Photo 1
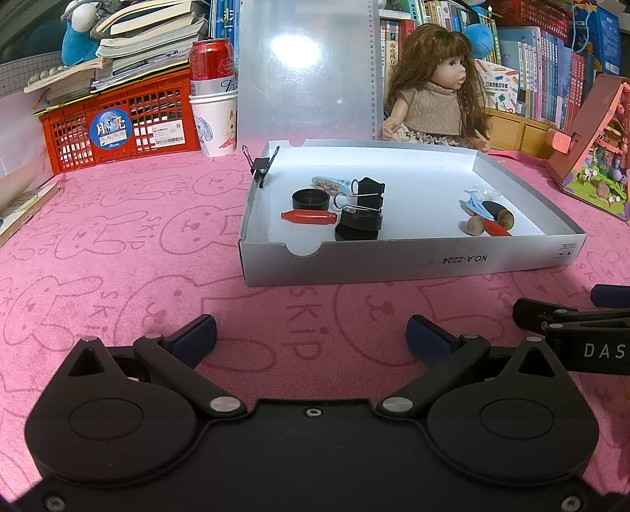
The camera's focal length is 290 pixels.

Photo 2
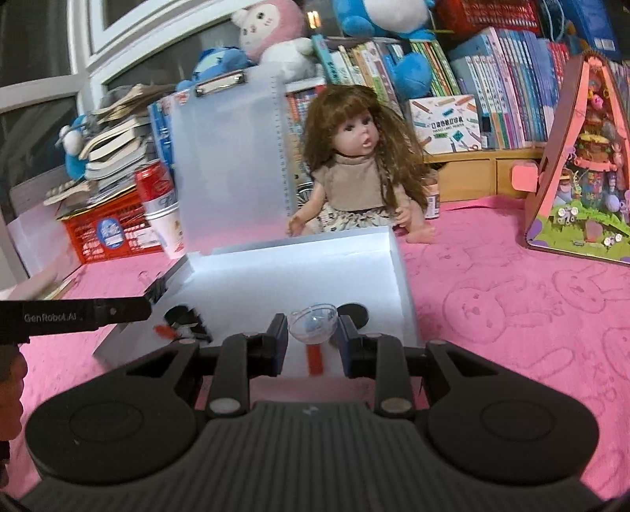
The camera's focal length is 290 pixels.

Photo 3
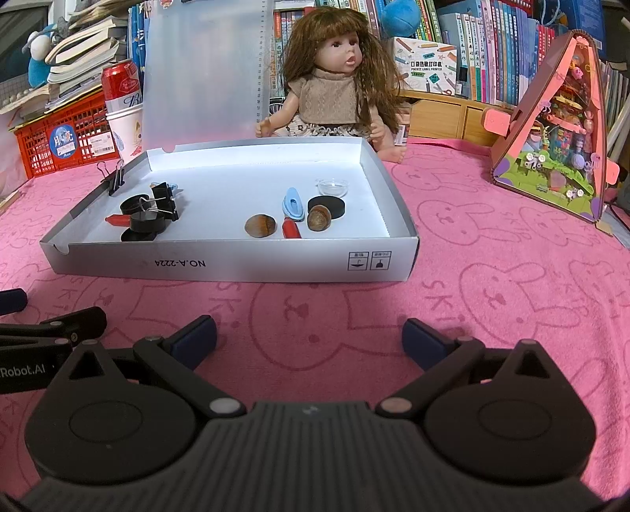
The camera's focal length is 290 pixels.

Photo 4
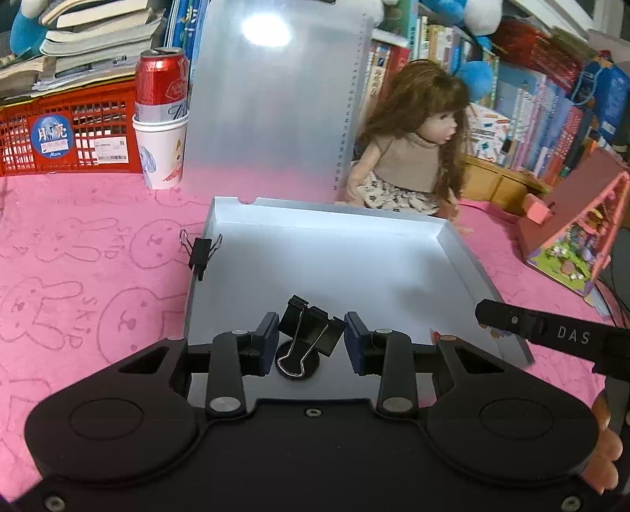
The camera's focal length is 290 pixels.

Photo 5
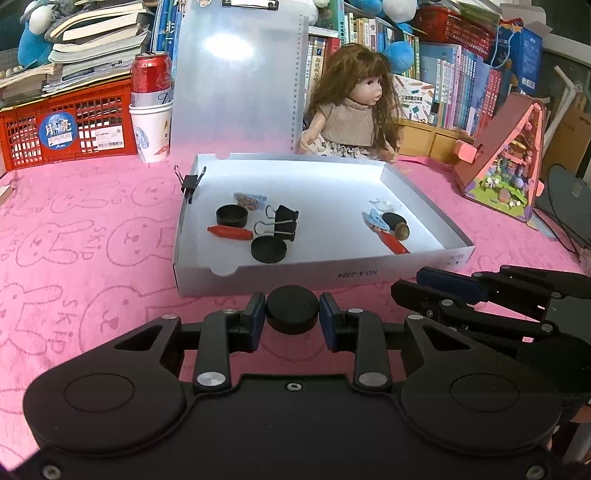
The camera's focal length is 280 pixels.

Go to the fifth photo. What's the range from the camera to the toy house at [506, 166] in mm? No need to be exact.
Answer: 402
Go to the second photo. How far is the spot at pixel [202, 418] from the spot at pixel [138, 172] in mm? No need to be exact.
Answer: 486
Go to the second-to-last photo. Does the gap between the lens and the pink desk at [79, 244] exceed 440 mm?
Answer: No.
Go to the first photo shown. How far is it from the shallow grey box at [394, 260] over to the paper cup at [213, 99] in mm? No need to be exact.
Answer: 337
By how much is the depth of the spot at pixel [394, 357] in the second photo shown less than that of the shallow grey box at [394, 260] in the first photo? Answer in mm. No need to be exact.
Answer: 96
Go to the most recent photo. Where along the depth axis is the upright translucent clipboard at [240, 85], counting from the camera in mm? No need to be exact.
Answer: 401
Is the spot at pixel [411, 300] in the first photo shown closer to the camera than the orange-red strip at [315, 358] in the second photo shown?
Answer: Yes.
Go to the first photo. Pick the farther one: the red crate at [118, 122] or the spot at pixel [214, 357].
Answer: red crate at [118, 122]
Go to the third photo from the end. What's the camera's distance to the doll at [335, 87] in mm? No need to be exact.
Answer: 360
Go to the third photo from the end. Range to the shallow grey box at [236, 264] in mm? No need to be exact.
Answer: 175
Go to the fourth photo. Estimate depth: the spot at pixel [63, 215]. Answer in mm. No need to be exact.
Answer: 267
